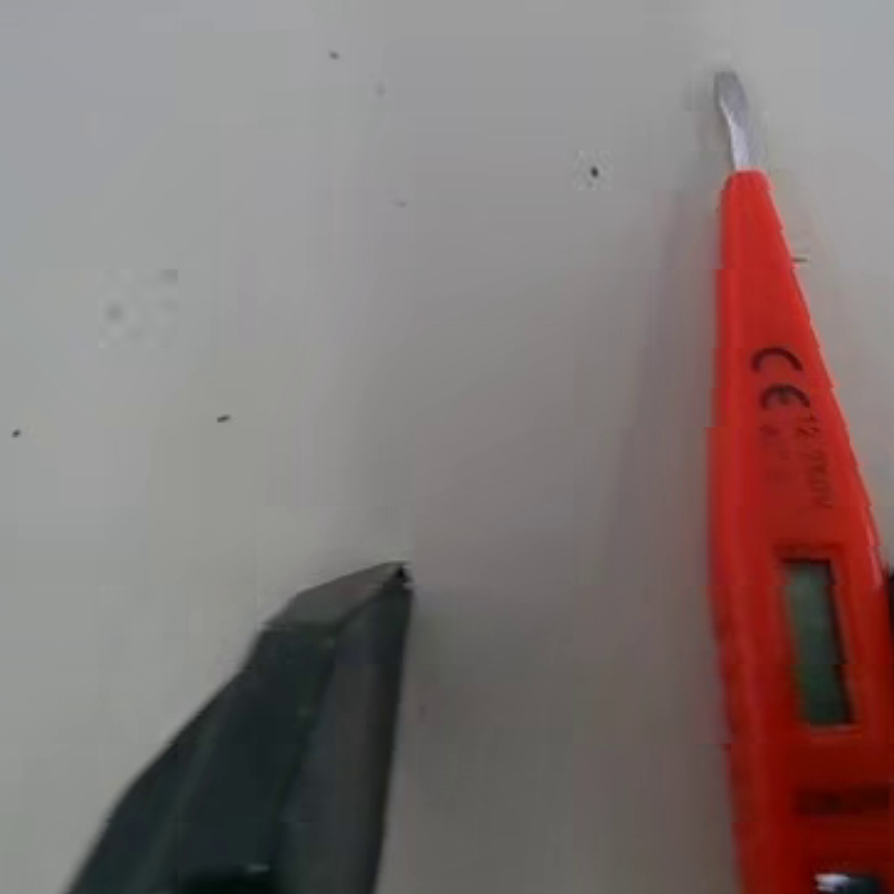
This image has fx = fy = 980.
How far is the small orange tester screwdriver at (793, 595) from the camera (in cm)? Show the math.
Real span ≈ 1.6 cm
Edge pixels: (715, 604), (884, 585)
Span in pixels = √((884 − 715)² + (604 − 585)²) = 170 px
Distance from the camera = focal length × real span / span in pixels = 980 × 1.6 / 170 = 9.2 cm
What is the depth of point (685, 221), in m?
0.119
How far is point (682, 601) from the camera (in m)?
0.103
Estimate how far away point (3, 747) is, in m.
0.097
